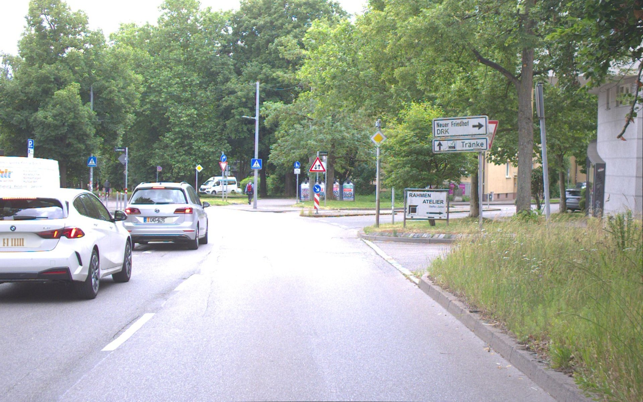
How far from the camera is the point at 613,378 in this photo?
7313 millimetres

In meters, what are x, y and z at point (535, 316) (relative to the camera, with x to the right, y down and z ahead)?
(2.01, 1.10, 10.67)

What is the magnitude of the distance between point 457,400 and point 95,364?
3347 mm

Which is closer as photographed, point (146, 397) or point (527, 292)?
point (146, 397)

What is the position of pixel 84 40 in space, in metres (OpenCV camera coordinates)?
(-14.51, -9.58, 70.89)

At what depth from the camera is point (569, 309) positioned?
415 inches

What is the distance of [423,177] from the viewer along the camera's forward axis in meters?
35.2

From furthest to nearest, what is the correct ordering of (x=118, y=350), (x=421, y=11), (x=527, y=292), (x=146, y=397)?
(x=421, y=11) → (x=527, y=292) → (x=118, y=350) → (x=146, y=397)

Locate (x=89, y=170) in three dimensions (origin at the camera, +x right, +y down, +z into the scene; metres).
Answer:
(-14.67, -1.70, 73.33)

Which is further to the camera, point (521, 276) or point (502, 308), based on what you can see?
point (521, 276)

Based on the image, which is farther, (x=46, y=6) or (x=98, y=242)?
(x=46, y=6)

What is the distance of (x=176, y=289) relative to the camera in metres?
17.0

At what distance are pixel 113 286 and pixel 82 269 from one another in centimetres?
315

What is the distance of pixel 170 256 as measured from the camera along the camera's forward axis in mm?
25386

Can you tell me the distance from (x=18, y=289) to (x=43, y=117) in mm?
57225

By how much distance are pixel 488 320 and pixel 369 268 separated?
9.59 meters

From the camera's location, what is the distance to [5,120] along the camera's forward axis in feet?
232

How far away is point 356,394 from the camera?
851 cm

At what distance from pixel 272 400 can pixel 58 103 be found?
210ft

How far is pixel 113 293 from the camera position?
16629 millimetres

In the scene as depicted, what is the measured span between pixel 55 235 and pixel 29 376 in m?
5.05

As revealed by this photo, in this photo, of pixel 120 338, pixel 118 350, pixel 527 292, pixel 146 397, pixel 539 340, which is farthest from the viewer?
pixel 527 292

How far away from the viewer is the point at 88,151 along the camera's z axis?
69445mm
